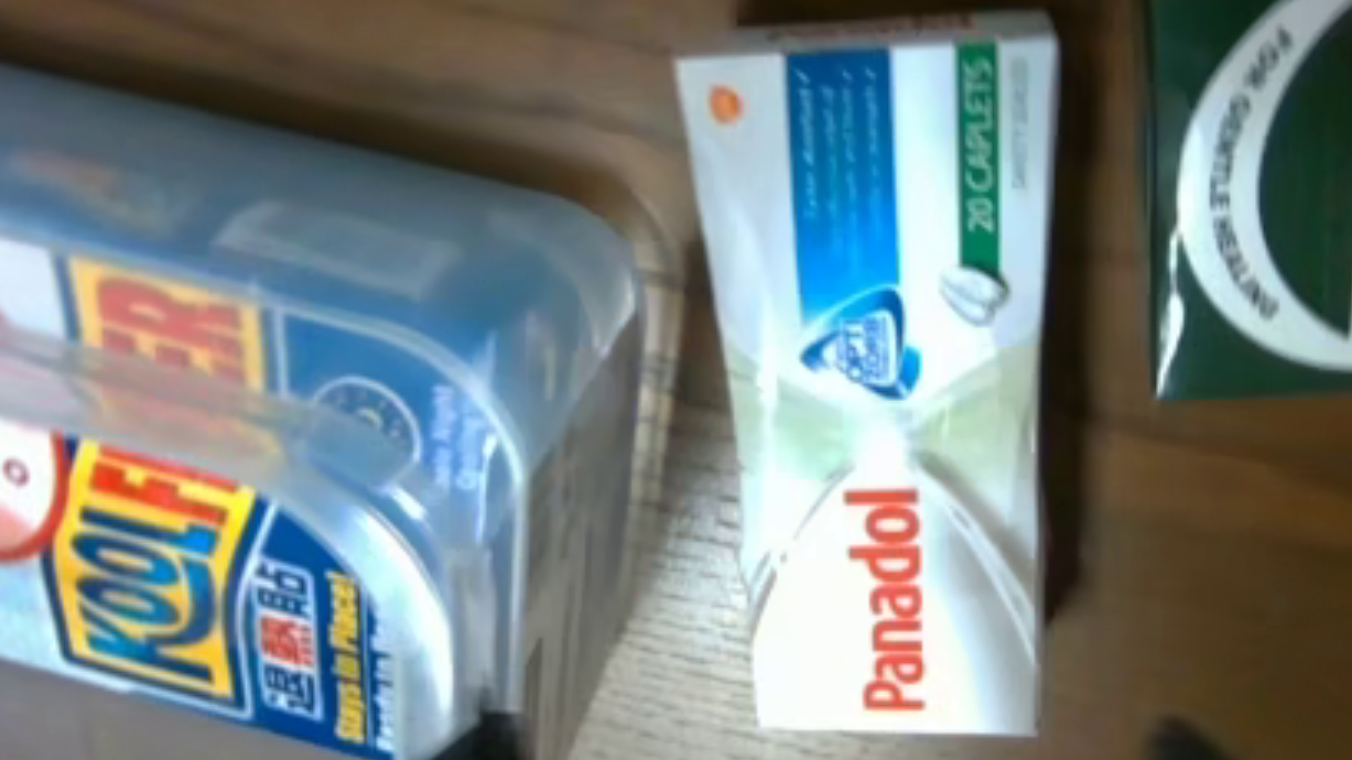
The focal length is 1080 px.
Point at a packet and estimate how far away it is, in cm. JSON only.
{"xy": [867, 127], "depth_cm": 14.6}
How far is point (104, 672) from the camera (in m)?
0.21
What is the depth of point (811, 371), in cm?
16.1
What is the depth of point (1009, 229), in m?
0.15
